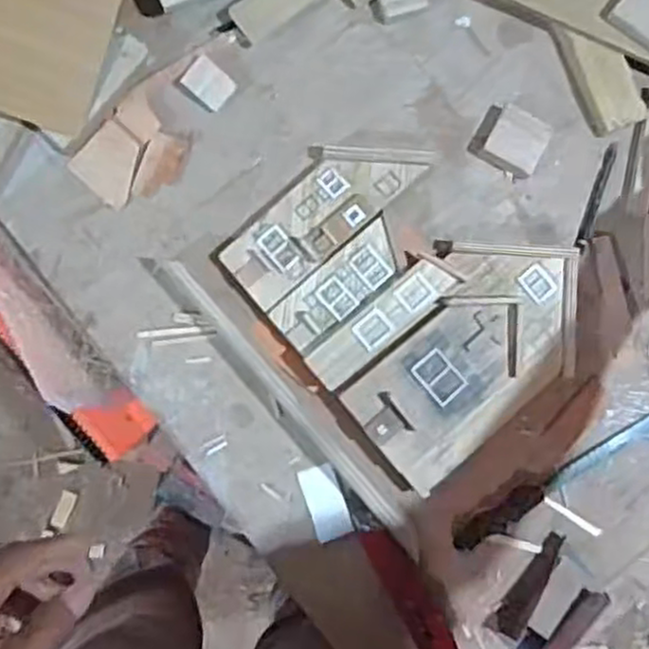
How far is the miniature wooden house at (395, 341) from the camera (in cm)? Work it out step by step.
Edges: (311, 150), (533, 394)
Actual size ≈ 28.9 cm
Size in pixels = √((533 - 311)² + (394 - 150)²) = 330 px
Focal length ≈ 720 px
Depth = focal length × actual size / size in pixels = 720 × 28.9 / 330 = 63.1 cm
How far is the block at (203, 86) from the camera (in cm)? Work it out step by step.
Edges: (187, 65), (227, 102)
Actual size ≈ 4.9 cm
Size in pixels = √((227 - 187)² + (102 - 65)²) = 54 px
Depth = focal length × actual size / size in pixels = 720 × 4.9 / 54 = 65.3 cm
